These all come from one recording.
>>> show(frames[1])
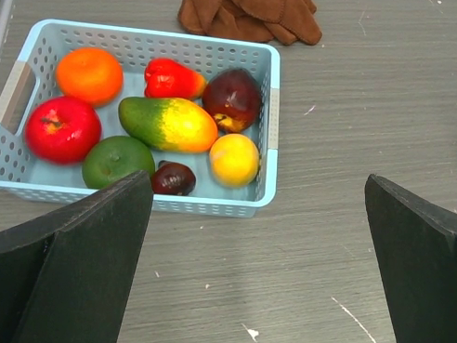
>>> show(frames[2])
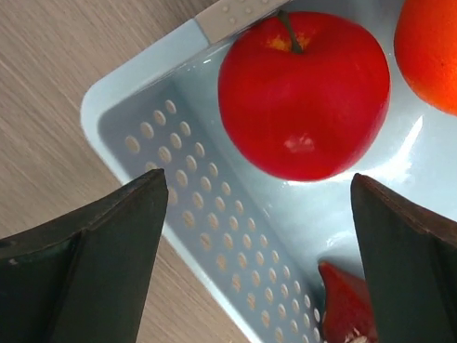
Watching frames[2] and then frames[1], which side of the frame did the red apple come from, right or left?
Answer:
Right.
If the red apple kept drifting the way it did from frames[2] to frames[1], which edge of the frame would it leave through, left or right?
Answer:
Left.
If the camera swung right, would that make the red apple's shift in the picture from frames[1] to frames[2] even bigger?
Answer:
No.
